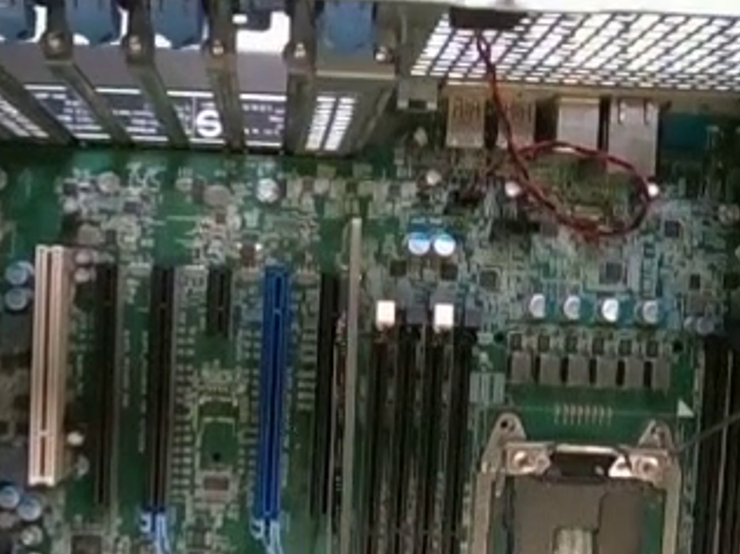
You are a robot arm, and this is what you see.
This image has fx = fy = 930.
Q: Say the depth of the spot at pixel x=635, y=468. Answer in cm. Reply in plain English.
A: The spot at pixel x=635, y=468 is at a depth of 35.2 cm.
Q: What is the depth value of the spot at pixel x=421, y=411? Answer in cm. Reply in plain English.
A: By my estimate, the spot at pixel x=421, y=411 is 34.3 cm from the camera.
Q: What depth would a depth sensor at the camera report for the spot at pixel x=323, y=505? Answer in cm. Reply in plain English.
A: From the lens, the spot at pixel x=323, y=505 is about 33.6 cm away.
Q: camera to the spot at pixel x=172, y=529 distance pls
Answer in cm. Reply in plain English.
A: By my estimate, the spot at pixel x=172, y=529 is 33.1 cm from the camera.
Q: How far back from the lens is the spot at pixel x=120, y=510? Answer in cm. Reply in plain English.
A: From the viewpoint of this photo, the spot at pixel x=120, y=510 is 33.0 cm away.
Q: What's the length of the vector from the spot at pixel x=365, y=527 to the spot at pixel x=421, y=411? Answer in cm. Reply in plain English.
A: The spot at pixel x=365, y=527 and the spot at pixel x=421, y=411 sit about 4.8 cm from each other.
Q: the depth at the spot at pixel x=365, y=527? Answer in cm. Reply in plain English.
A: The distance from the camera to the spot at pixel x=365, y=527 is 33.9 cm.
